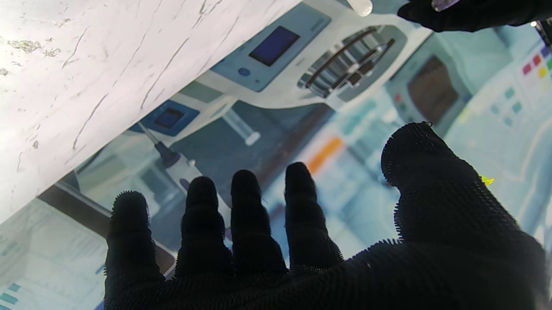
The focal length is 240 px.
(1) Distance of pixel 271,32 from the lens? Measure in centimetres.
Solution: It's roughly 62.2 centimetres from the lens.
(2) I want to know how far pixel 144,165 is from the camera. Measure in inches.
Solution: 20.0 inches or so.
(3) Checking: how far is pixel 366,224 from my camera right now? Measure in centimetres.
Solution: About 56.5 centimetres from the camera.
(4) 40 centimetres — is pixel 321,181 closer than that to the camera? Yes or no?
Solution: No.
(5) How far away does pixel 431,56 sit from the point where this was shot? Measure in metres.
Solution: Maybe 0.707 metres.
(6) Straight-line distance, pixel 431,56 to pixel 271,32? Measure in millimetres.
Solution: About 496 millimetres apart.
